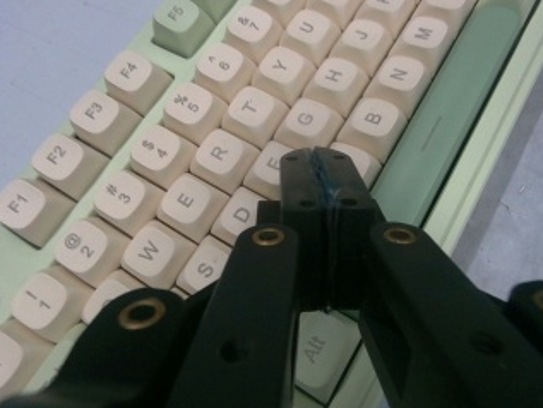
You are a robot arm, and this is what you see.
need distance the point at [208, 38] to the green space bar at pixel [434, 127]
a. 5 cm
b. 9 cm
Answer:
b
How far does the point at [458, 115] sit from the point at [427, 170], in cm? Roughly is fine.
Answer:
2 cm.
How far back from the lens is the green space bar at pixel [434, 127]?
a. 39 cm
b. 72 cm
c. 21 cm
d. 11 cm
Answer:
d
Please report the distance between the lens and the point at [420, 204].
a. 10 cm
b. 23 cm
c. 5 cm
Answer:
a
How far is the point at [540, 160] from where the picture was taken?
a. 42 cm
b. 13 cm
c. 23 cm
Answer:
b
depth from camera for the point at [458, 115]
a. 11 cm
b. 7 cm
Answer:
a
